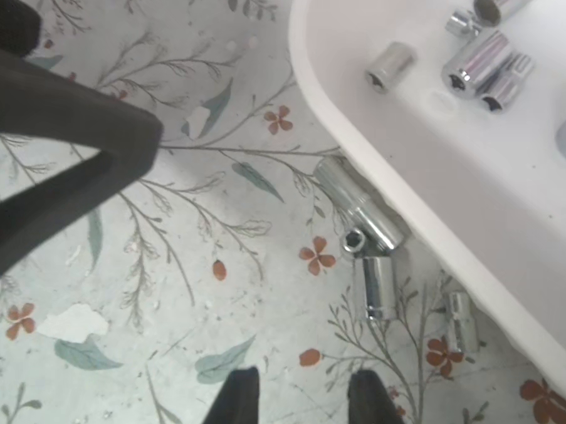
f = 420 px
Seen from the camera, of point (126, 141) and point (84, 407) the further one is point (84, 407).
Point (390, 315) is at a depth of 17.1cm.
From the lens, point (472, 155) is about 17.6cm away.
